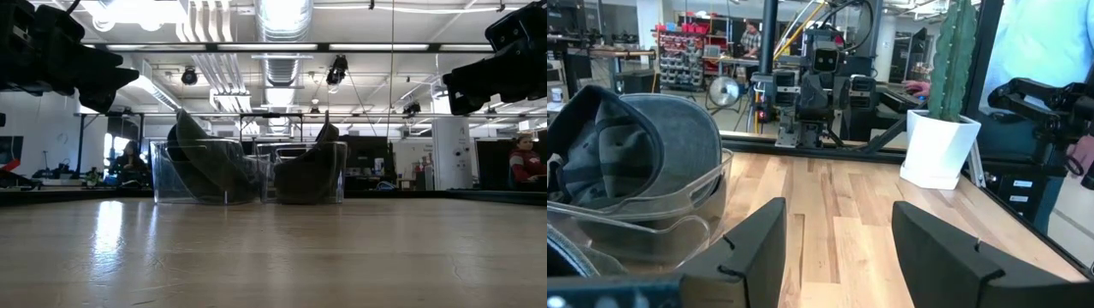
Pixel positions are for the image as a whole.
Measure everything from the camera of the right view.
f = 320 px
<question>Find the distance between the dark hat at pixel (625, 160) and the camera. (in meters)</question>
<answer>0.340 meters.</answer>
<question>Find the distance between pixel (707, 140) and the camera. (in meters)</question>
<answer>0.380 meters.</answer>
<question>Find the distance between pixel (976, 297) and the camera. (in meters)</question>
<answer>0.063 meters.</answer>
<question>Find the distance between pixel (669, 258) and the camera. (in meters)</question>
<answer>0.325 meters.</answer>
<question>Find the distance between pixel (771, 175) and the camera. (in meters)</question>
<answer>0.536 meters.</answer>
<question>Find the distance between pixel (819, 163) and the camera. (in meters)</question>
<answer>0.604 meters.</answer>
